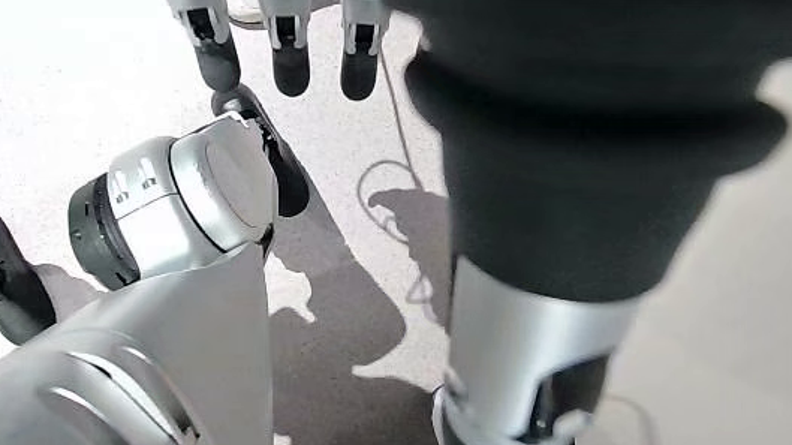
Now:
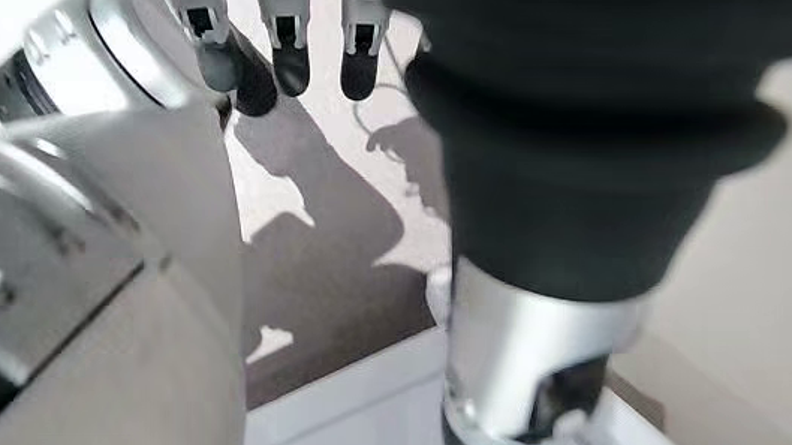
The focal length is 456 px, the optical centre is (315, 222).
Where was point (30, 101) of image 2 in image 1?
[103, 231]
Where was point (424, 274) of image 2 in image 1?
[433, 391]
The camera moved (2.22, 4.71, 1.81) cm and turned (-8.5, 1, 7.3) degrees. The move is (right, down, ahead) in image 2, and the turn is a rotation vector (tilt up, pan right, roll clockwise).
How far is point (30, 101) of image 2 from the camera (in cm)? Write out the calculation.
In image 1: (103, 231)
Lens distortion: small
Without the rotation = (103, 231) rotated by (8.5, -1, -7.3) degrees = (91, 191)
Parallax in y = 191 − 101 = 90 px
Pixels from centre = 191 − 222 = -31 px
Depth = (focal length × move down − pixels from centre × move ahead) ÷ parallax = (456 × 4.71 − (-31) × 1.81) ÷ 90 = (2147.76 − (-56.11)) ÷ 90 = 2203.87 ÷ 90 = 24.5 cm
